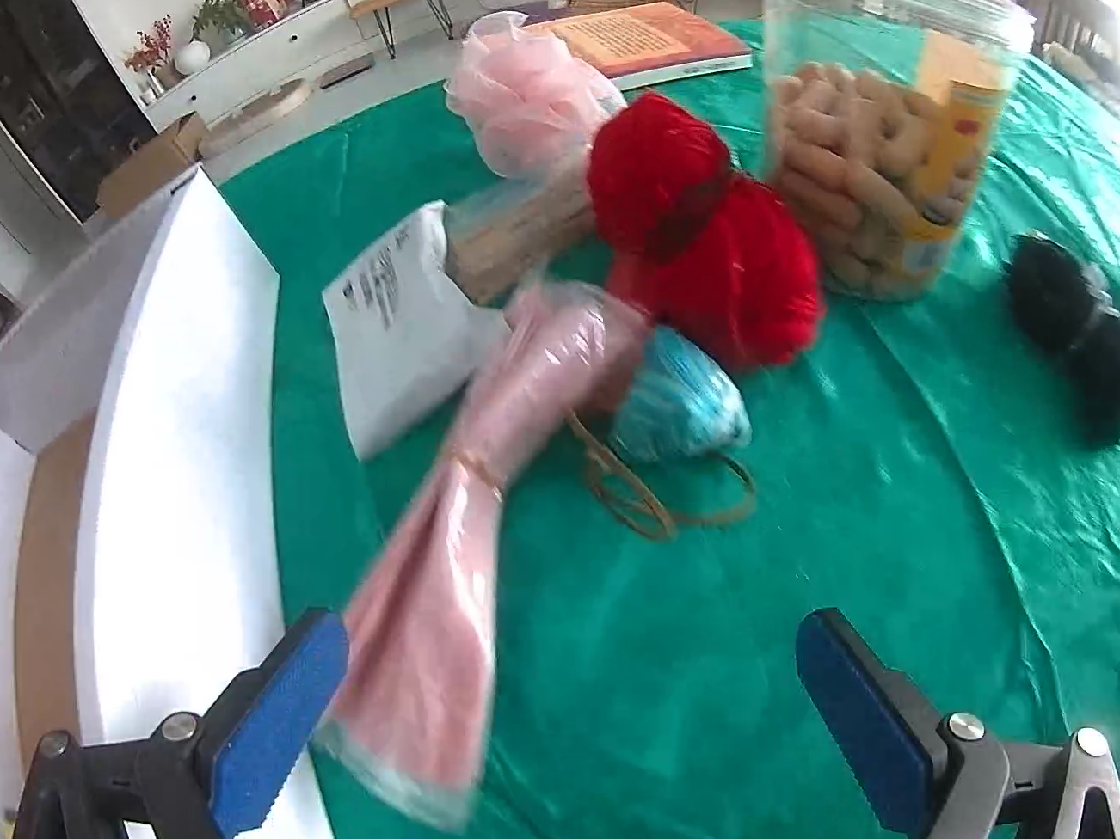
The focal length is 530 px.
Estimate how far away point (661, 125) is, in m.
0.15
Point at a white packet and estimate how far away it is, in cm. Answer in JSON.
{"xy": [399, 317], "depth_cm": 18.5}
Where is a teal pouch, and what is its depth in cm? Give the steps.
Pixel: (683, 403)
Endpoints: (665, 461), (712, 361)
Size in the image = √((712 - 665)² + (461 - 361)²) = 110 px
Real size ≈ 3.5 cm
Depth = focal length × real size / size in the image = 530 × 3.5 / 110 = 16.9 cm
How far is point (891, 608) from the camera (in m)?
0.14
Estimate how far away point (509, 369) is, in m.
0.16
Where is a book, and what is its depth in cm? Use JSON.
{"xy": [640, 42], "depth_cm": 29.9}
